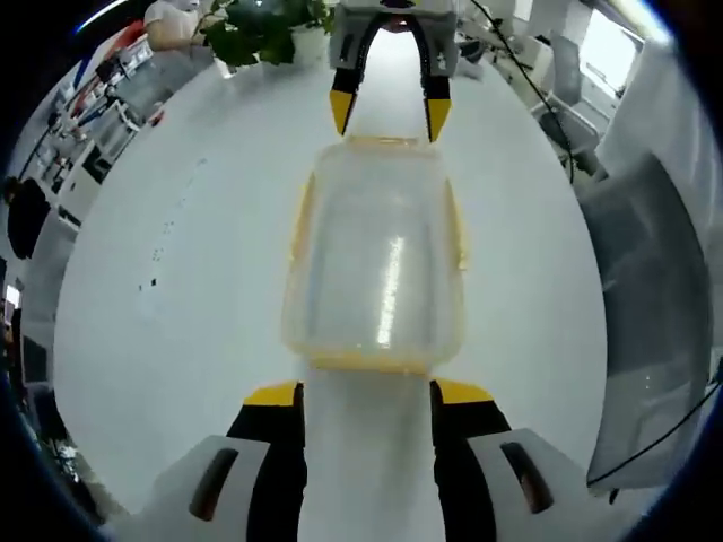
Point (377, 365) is 0 mm above the table.
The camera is 203 mm above the table.
